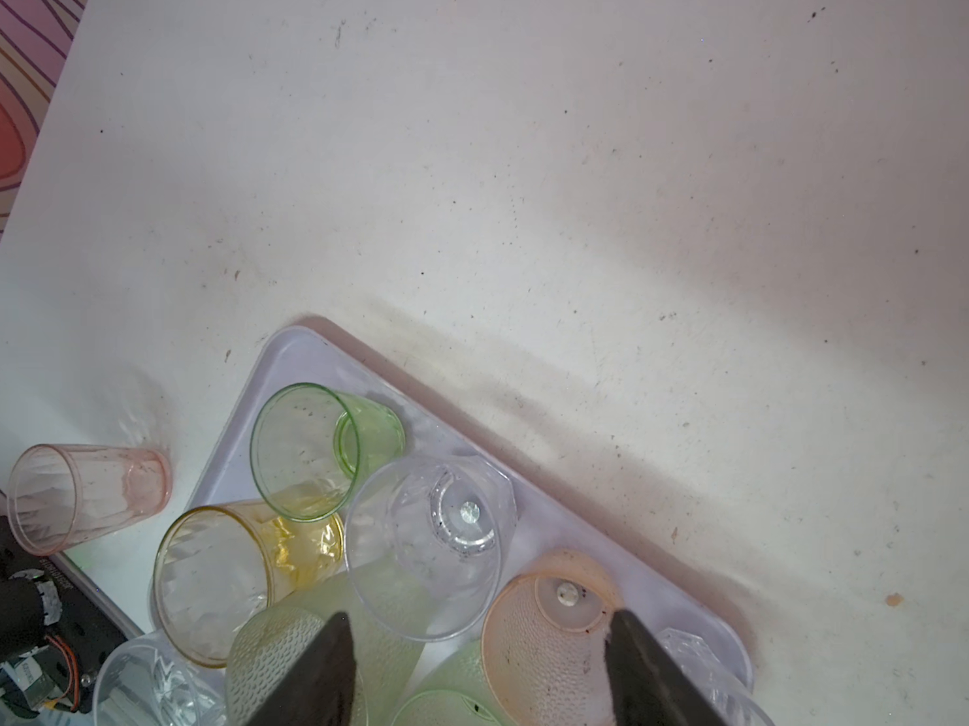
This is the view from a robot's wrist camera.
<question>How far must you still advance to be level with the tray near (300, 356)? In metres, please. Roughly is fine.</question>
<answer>0.26 metres</answer>
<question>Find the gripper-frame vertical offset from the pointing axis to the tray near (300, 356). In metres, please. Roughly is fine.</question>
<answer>down: 0.05 metres</answer>
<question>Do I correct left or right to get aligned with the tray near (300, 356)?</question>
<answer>left</answer>
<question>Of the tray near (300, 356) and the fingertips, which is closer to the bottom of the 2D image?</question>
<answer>the fingertips</answer>
